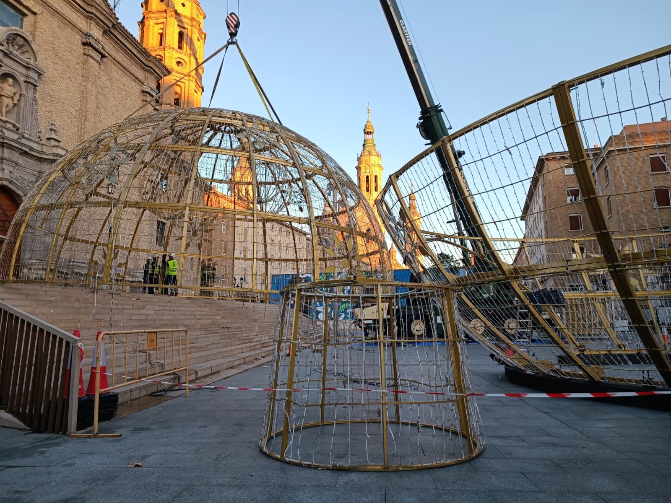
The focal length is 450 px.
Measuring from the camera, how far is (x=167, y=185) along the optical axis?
13117 mm

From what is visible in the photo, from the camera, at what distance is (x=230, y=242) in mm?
17578

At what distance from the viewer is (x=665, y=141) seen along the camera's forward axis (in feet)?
11.5

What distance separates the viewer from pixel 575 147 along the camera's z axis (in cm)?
380

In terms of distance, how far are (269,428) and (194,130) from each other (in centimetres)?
920

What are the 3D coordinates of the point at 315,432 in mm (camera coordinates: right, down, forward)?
(-222, 1982, 4910)

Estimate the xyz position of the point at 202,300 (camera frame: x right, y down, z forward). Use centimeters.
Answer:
(-456, 169, 1539)

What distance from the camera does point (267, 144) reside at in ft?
39.0

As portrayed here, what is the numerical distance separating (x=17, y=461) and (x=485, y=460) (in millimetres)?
3977

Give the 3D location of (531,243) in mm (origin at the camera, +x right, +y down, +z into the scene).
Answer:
(2691, -107, 6168)

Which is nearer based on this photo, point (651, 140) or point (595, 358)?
point (651, 140)

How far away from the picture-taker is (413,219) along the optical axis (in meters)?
5.33

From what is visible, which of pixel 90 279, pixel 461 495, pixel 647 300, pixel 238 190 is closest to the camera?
pixel 461 495

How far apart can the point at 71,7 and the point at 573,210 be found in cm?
2649

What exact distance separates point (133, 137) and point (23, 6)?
1363 centimetres

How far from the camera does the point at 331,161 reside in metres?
13.2

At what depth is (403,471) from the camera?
11.7ft

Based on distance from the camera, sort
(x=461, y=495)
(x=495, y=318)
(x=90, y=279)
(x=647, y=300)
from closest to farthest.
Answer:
1. (x=461, y=495)
2. (x=647, y=300)
3. (x=495, y=318)
4. (x=90, y=279)

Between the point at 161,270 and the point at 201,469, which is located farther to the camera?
the point at 161,270

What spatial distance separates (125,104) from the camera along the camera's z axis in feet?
87.9

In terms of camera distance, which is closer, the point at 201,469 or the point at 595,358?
the point at 201,469

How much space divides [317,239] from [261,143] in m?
3.04

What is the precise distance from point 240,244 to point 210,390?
44.6 feet
